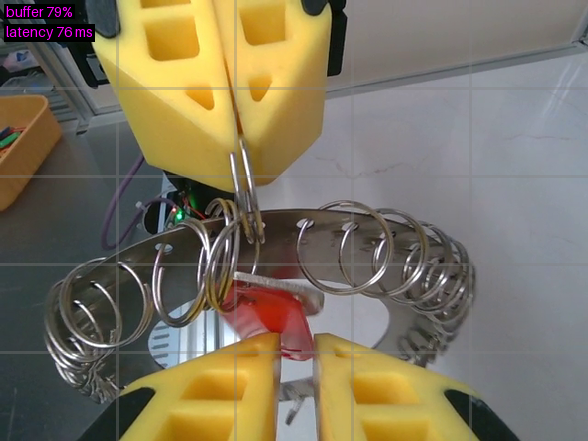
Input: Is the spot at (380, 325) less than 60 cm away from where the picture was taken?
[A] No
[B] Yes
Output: [B] Yes
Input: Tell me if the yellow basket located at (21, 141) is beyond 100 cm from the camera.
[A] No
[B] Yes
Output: [A] No
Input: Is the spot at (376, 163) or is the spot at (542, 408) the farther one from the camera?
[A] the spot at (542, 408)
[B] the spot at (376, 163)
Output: [B] the spot at (376, 163)
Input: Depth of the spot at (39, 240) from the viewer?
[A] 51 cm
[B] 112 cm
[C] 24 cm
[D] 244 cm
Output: [A] 51 cm
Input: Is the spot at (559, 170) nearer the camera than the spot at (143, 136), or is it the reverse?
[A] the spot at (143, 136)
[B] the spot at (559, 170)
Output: [A] the spot at (143, 136)
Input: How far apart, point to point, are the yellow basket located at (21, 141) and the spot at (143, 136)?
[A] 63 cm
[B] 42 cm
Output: [A] 63 cm
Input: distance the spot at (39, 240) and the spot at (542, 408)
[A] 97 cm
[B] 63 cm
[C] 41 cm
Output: [B] 63 cm
